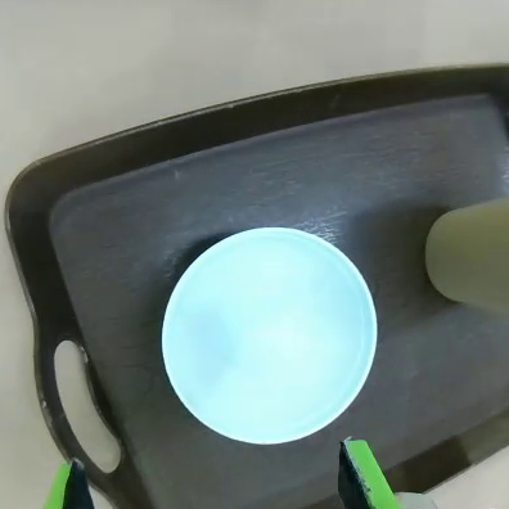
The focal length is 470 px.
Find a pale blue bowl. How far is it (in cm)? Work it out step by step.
Pixel: (269, 327)
Endpoints: (269, 228), (269, 442)
Size in the image = 442 - 228 = 214 px
True size ≈ 11.4 cm
Distance from the camera = focal length × true size / size in the image = 470 × 11.4 / 214 = 25.0 cm
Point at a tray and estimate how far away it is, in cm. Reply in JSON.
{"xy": [352, 161], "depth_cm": 29.4}
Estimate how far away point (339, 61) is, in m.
0.288
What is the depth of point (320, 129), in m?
0.288
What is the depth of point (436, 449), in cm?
33.0
